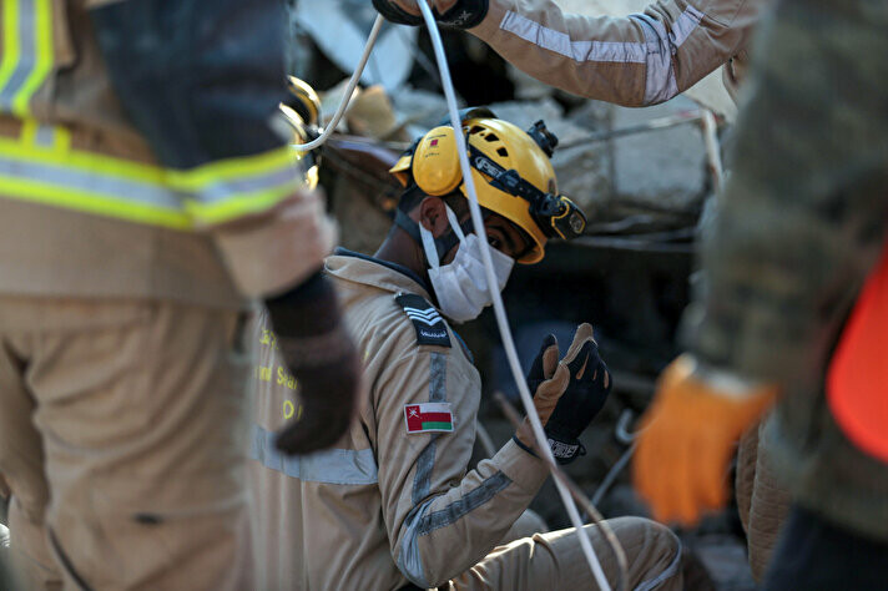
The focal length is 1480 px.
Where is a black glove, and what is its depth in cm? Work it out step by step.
Position in the image: (316, 364)
Endpoints: (308, 279), (323, 448)
Size in pixels = sqrt((323 - 308)^2 + (448 - 279)^2) = 170 px
True size: about 19.9 cm
Distance from the camera = focal length * true size / size in pixels = 1480 * 19.9 / 170 = 173.2 cm
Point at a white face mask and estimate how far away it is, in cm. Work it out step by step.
Position in the image: (463, 273)
Endpoints: (444, 206), (477, 317)
Size in pixels = sqrt((477 - 444)^2 + (317 - 206)^2) = 116 px
True size: about 19.9 cm
Distance from the camera = focal length * true size / size in pixels = 1480 * 19.9 / 116 = 253.9 cm
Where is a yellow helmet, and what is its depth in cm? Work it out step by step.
Position in the image: (497, 176)
Endpoints: (419, 139), (584, 218)
Size in pixels = sqrt((584 - 419)^2 + (218 - 139)^2) = 183 px
True size: about 32.3 cm
Distance from the camera = focal length * true size / size in pixels = 1480 * 32.3 / 183 = 261.2 cm
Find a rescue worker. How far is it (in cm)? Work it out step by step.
Position in the image: (434, 402)
Endpoints: (412, 585), (487, 114)
Size in pixels = sqrt((487 - 412)^2 + (585 - 114)^2) = 477 px
True size: about 74.9 cm
Distance from the camera = focal length * true size / size in pixels = 1480 * 74.9 / 477 = 232.4 cm
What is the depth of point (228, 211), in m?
1.624
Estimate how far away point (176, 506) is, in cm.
171.1
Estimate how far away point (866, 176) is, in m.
1.516
